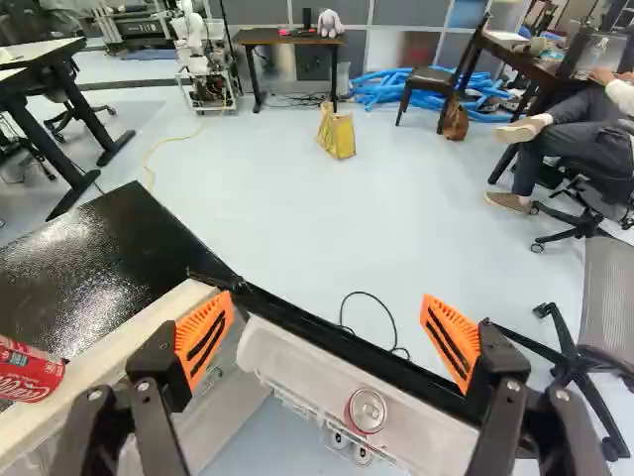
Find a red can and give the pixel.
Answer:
(27, 371)

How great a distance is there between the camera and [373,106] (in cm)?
281.2

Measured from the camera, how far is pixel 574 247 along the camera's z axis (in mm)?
1490

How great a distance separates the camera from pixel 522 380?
0.374 feet

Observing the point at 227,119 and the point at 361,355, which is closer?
the point at 361,355

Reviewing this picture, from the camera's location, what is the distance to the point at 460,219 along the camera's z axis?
1.629 meters

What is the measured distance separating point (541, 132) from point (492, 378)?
5.939ft

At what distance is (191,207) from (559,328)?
2.206 m

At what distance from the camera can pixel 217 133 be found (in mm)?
2365

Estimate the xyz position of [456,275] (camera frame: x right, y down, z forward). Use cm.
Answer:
(74.6, 15.3, 134.6)

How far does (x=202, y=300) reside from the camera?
14.42 inches

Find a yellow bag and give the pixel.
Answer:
[337, 134]

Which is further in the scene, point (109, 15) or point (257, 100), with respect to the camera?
point (109, 15)

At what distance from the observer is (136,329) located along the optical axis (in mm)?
333

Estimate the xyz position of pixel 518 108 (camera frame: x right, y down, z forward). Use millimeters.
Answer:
(2089, -1514, 2498)

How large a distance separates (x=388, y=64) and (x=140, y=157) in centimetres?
296.6

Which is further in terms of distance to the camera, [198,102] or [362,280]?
[198,102]

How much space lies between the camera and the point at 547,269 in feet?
4.536

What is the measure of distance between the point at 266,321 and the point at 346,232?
47.38 inches
